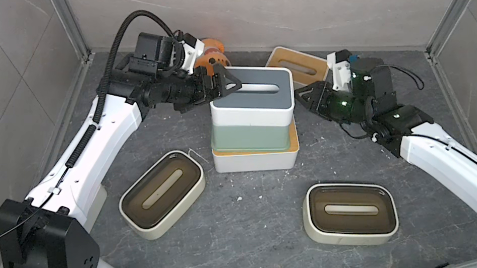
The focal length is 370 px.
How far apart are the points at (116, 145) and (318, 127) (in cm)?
66.0
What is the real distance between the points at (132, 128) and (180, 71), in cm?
17.3
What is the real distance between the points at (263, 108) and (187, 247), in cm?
36.9
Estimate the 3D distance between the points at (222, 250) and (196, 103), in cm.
37.1
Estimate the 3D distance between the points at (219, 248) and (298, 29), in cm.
70.2
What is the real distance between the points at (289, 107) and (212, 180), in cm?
31.1
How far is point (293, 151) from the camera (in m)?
0.888
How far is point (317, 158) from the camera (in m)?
0.981
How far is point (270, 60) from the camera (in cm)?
112.2
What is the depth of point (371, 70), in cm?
61.4
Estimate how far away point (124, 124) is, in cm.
51.8
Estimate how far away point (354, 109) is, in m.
0.686
